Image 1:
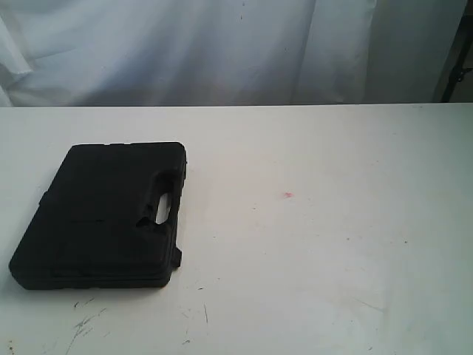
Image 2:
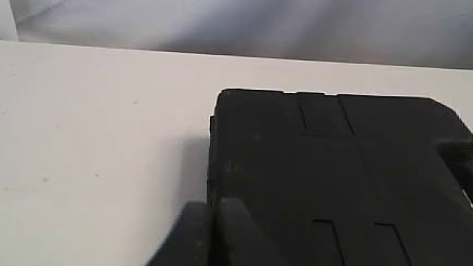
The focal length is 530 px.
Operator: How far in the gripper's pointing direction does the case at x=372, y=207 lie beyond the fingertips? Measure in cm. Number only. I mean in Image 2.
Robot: 20.4
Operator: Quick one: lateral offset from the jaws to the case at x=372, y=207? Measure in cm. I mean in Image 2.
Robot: right 10.5
